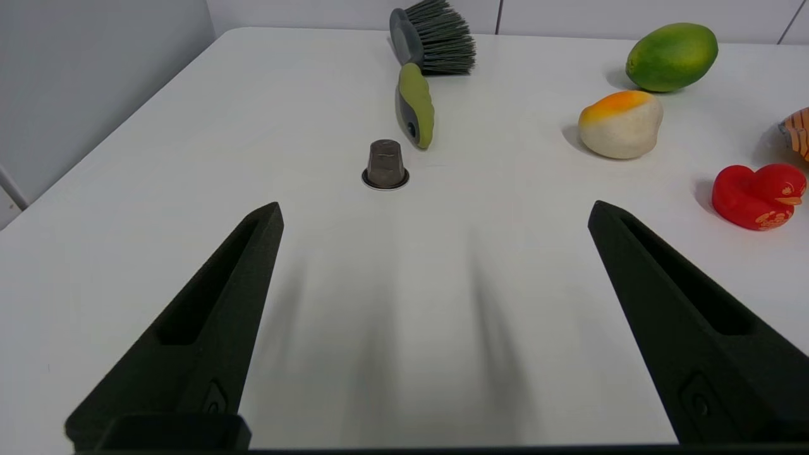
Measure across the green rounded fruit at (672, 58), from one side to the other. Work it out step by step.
Real size: about 6.5 cm
Edge pixels: (658, 29), (686, 85)
Size in the image = sqrt((686 - 658)^2 + (85 - 29)^2) = 63 px
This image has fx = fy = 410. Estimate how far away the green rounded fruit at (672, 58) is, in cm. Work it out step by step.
Depth = focal length * real size / size in the image = 410 * 6.5 / 63 = 42.3 cm
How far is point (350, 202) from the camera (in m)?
0.286
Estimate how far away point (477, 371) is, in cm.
19.2
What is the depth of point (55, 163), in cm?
30.2
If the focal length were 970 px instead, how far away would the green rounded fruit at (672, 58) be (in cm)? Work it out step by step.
Depth = focal length * real size / size in the image = 970 * 6.5 / 63 = 100.1 cm
